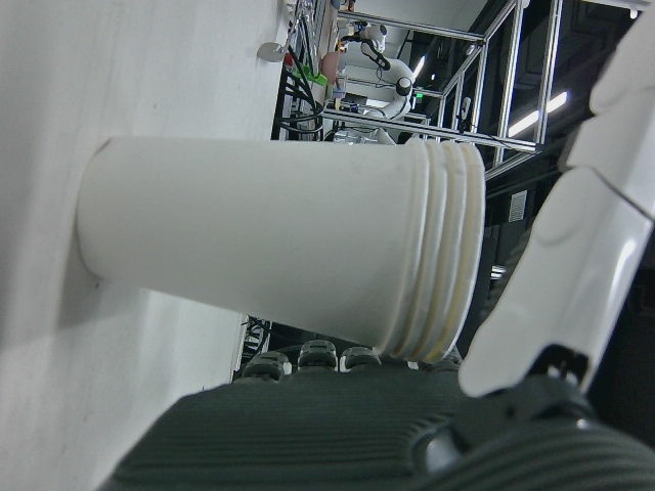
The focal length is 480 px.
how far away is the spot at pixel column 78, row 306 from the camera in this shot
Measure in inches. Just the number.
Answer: 6.3
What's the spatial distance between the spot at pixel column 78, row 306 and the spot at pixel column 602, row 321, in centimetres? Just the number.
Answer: 15.3
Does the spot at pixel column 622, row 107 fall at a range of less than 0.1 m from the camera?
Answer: yes
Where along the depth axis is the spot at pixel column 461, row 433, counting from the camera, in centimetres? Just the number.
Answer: 7.7
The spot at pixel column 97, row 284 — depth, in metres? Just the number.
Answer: 0.171
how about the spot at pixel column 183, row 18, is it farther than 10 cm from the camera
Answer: yes
